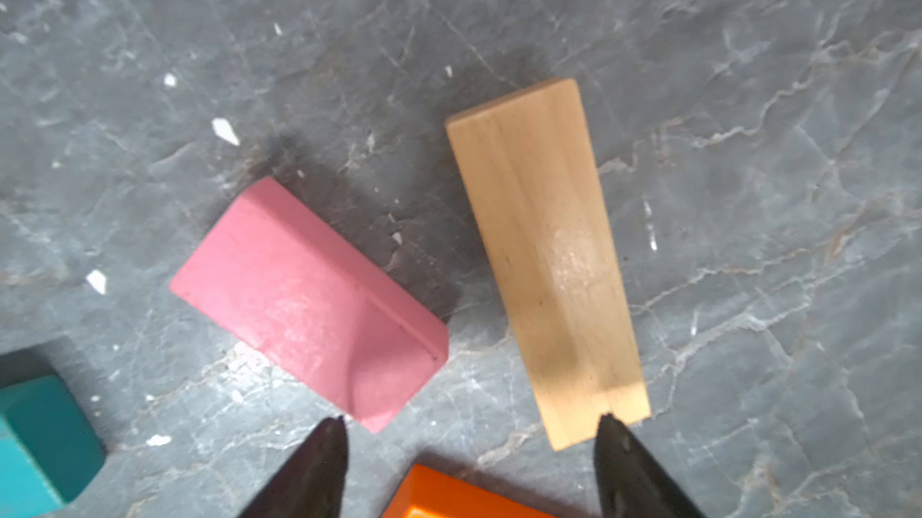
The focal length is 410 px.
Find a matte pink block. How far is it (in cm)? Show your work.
Position in the image: (274, 275)
Edges: (213, 227), (418, 389)
Size in the image = √((418 − 213)² + (389 − 227)²) = 261 px
Physical size ≈ 6.0 cm
Distance = focal length × physical size / size in the image = 410 × 6.0 / 261 = 9.4 cm
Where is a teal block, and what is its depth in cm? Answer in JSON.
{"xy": [9, 447], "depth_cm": 9.7}
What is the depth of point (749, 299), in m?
0.12
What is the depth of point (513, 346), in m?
0.12
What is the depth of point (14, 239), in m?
0.10
